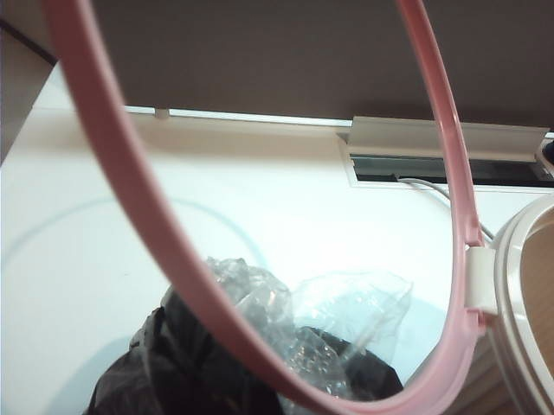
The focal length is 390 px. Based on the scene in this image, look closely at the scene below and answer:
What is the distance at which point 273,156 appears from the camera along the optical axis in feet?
2.162

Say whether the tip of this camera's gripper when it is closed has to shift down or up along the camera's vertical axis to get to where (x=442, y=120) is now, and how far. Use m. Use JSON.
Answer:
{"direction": "up", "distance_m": 0.098}

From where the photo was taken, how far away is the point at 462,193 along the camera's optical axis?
0.254 m

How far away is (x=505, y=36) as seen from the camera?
616 millimetres

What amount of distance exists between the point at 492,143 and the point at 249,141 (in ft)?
1.500

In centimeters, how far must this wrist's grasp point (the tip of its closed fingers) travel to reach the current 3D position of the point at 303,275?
41.5

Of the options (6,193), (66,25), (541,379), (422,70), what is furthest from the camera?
(6,193)

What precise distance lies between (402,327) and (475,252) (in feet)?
0.887

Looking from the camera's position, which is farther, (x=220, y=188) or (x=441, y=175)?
(x=441, y=175)

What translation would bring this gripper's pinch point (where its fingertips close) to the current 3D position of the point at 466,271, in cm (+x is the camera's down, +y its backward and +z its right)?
(-0.1, -13.2, 11.4)

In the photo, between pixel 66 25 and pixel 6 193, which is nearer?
pixel 66 25

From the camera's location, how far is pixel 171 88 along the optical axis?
62.6cm

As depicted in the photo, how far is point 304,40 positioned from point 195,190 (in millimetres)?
277

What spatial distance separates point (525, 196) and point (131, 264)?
2.100ft

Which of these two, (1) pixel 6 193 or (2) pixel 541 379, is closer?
(2) pixel 541 379

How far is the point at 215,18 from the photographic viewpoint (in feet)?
1.803

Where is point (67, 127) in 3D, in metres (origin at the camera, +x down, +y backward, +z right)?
(-0.130, -0.633, -0.347)

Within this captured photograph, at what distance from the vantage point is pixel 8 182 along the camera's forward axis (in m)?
0.541

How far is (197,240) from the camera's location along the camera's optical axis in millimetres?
520

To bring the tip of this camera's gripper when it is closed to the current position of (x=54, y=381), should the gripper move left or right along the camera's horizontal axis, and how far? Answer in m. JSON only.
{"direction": "left", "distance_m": 0.215}

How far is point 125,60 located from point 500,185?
64.8 centimetres

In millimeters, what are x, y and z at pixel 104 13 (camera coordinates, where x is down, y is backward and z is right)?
(-262, -528, -241)

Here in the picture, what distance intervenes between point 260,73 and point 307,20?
0.349ft

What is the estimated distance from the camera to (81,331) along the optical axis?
0.419 meters

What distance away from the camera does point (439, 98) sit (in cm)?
26.5

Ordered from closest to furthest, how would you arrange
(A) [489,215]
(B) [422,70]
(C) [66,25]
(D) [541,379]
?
(C) [66,25] → (D) [541,379] → (B) [422,70] → (A) [489,215]

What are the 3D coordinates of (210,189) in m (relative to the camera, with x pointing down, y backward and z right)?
(-0.028, -0.585, -0.110)
